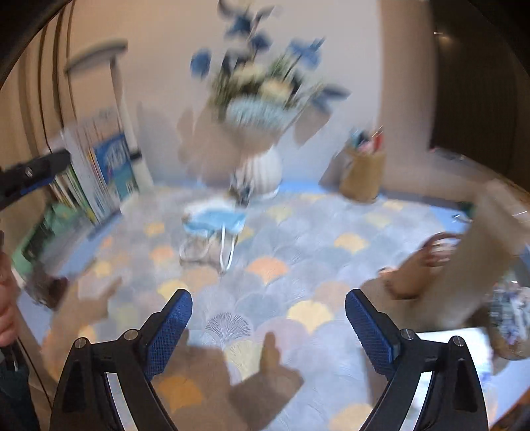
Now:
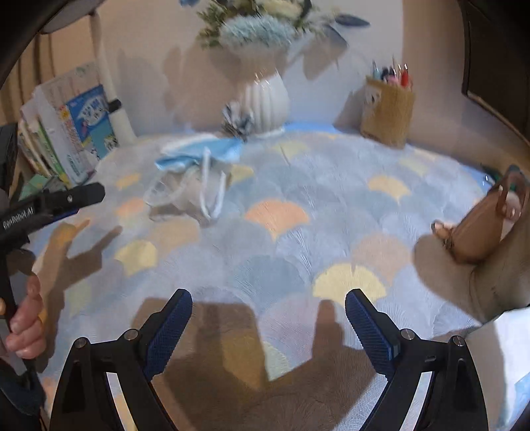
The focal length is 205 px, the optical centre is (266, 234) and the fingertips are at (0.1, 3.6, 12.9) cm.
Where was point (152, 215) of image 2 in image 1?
[181, 262]
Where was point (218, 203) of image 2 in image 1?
[229, 258]
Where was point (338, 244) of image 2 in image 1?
[305, 287]
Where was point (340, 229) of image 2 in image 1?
[309, 277]
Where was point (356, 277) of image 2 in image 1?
[313, 310]
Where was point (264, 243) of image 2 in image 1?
[259, 286]
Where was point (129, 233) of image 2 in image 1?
[163, 274]
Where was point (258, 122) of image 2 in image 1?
[257, 187]
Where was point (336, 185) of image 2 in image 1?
[310, 244]
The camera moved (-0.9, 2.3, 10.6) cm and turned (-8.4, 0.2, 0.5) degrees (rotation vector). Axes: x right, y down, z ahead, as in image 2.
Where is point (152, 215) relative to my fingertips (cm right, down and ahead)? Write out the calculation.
Same point in image 1: (181, 262)
Lens distortion: too large to triangulate
Depth by eye ≈ 20.7 cm
Right of the camera ≈ -13.1 cm
Down from the camera ≈ -2.2 cm
From the fingertips = (right, down, depth) − fingertips = (-13.1, -2.2, 20.7) − (0.1, 3.6, 12.9) = (-13.2, -5.8, 7.8) cm
If I closed now, would that point be between the fingertips? no
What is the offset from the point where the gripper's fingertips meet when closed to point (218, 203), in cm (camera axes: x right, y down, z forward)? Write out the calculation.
Same point in image 1: (229, 258)
Lens distortion: too large to triangulate
Depth by eye ≈ 19.6 cm
Right of the camera ≈ -4.8 cm
Down from the camera ≈ -3.1 cm
From the fingertips = (right, down, depth) − fingertips = (-4.8, -3.1, 19.6) − (0.1, 3.6, 12.9) = (-4.9, -6.7, 6.7) cm
If I closed now, would that point be between the fingertips? no
